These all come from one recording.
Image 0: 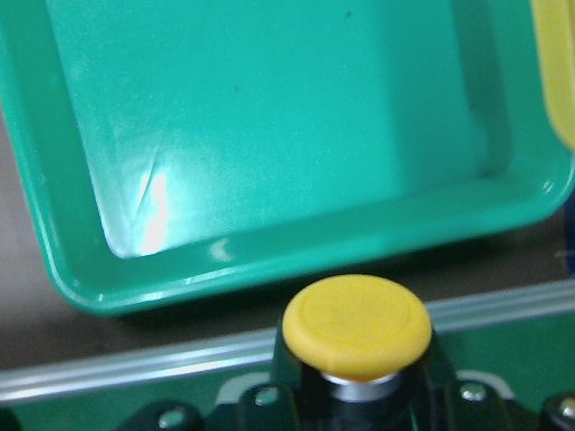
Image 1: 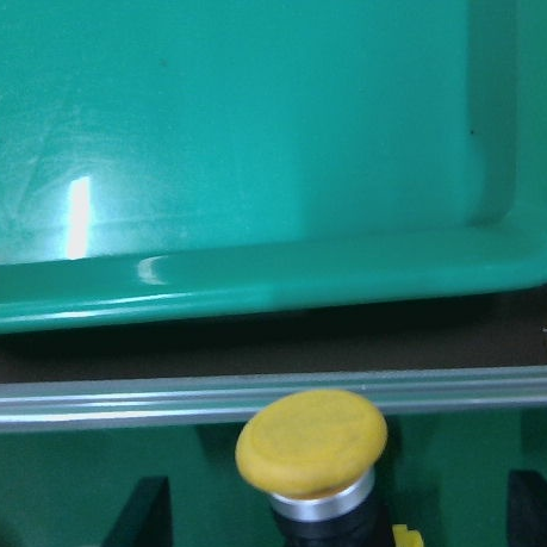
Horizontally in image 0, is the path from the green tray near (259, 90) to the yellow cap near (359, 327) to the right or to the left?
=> right
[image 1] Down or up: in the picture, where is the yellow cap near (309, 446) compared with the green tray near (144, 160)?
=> down
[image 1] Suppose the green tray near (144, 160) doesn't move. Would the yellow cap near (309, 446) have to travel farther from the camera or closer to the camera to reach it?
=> farther
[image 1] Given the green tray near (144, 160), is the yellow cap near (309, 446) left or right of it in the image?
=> right
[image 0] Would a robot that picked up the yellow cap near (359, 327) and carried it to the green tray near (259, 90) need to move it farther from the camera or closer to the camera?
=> farther
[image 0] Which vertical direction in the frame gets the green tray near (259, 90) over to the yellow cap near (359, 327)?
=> down
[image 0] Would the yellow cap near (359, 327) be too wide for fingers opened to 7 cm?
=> no
